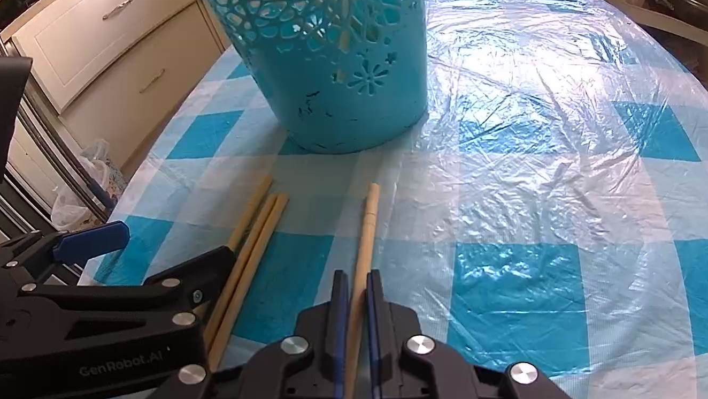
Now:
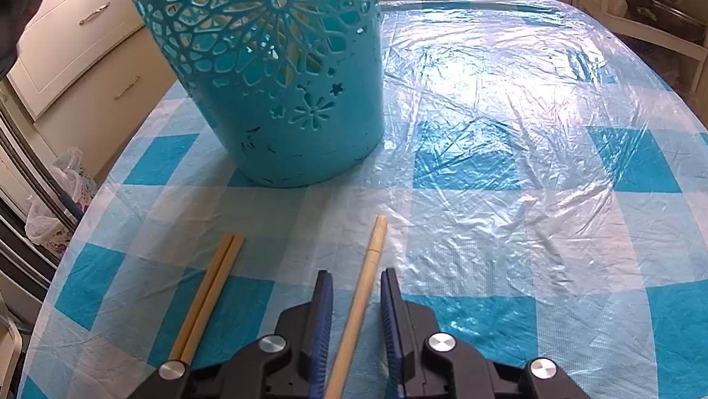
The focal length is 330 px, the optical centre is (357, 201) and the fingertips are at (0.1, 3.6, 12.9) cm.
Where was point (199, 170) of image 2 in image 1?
[248, 141]
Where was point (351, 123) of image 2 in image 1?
[402, 92]
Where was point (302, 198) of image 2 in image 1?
[356, 161]
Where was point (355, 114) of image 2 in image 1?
[406, 83]
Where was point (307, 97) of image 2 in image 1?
[365, 64]
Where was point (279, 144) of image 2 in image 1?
[337, 109]
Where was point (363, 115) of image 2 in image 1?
[413, 85]
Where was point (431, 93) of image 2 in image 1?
[468, 71]
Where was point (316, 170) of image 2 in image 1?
[370, 134]
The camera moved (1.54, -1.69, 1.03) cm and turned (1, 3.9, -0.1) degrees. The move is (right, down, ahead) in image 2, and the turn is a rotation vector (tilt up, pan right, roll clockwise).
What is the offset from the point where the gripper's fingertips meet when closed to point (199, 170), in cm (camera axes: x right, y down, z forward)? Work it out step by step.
In image 1: (248, 141)
Lens distortion: small
With the camera's turn undone = (248, 141) rotated by (-1, -3.9, 0.1) degrees = (223, 145)
Parallax in y = 145 − 170 = -25 px
Pixels from centre = 145 − 201 = -56 px
Depth = (focal length × move down − pixels from centre × move ahead) ÷ parallax = (330 × (-1.69) − (-56) × 1.03) ÷ (-25) = (-557.7 − (-57.68)) ÷ (-25) = -500.02 ÷ (-25) = 20.0 cm
Right of the camera ≈ -10.5 cm
Down from the camera ≈ -2.1 cm
From the fingertips = (right, down, depth) − fingertips = (-10.5, -2.1, 20.0) − (0.1, 3.6, 12.9) = (-10.6, -5.7, 7.1) cm
Between the fingers? no
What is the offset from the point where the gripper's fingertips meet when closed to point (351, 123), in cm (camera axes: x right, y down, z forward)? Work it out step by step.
In image 1: (402, 92)
Lens distortion: too large to triangulate
Depth by eye ≈ 15.9 cm
Right of the camera = (x − centre x) × depth ÷ focal length = (351 − 357) × 15.9 ÷ 330 = -0.3 cm
Down from the camera = (y − centre y) × depth ÷ focal length = (123 − 201) × 15.9 ÷ 330 = -3.8 cm
From the fingertips = (right, down, depth) − fingertips = (-0.3, -3.8, 15.9) − (0.1, 3.6, 12.9) = (-0.4, -7.4, 3.0) cm
Between the fingers? no
